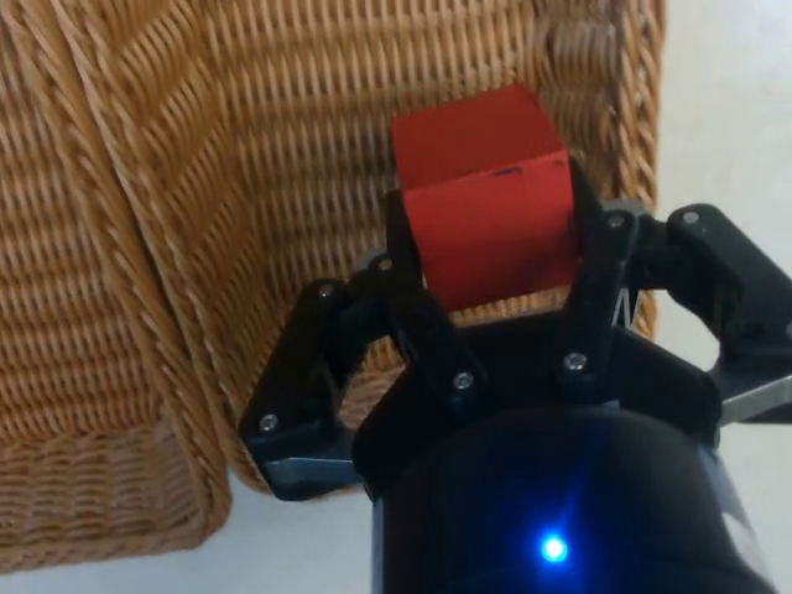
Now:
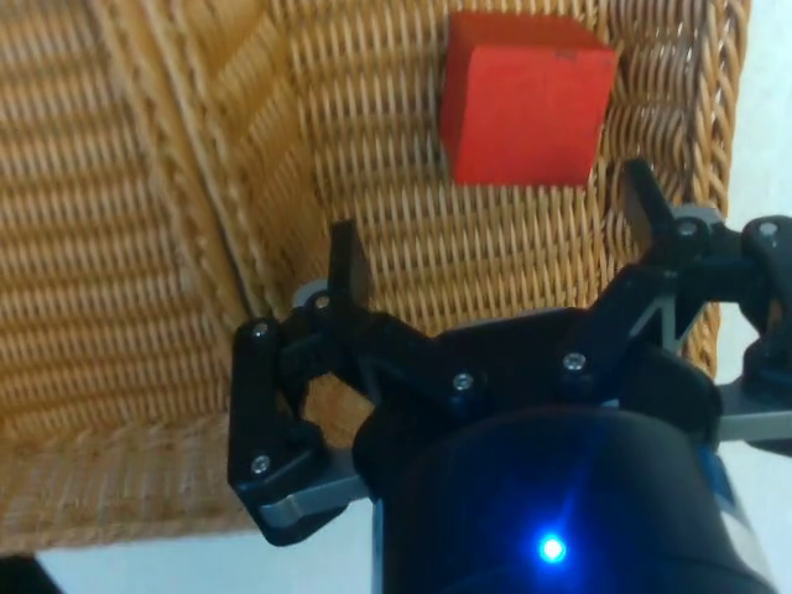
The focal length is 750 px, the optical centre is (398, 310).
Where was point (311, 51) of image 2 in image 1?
[229, 36]
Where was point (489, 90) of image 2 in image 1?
moved
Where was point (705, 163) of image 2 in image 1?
[632, 146]
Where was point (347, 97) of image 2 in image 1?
[269, 84]
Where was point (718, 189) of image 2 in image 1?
[646, 172]
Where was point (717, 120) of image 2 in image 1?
[642, 102]
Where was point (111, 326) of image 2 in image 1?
[32, 329]
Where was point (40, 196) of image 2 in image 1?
out of view
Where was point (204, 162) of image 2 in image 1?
[112, 149]
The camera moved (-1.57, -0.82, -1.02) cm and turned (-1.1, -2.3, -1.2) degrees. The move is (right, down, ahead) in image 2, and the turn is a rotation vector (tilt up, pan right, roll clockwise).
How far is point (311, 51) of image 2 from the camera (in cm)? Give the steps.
Match in image 1: (229, 36)
Lens distortion: small
With the camera's turn undone = (229, 36) rotated by (1.1, 2.3, 1.2) degrees = (265, 19)
Shift in x = 265 - 311 = -46 px
Pixels from centre = 265 - 398 = -133 px
Depth = (focal length · move right - pixels from centre · move ahead) / shift = (750 · (-1.57) - (-133) · (-1.02)) / (-46) = (-1177.5 - 135.66) / (-46) = -1313.16 / (-46) = 28.5 cm
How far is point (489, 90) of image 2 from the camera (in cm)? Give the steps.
Match in image 1: it moved, so can't triangulate
Depth ≈ 24.2 cm
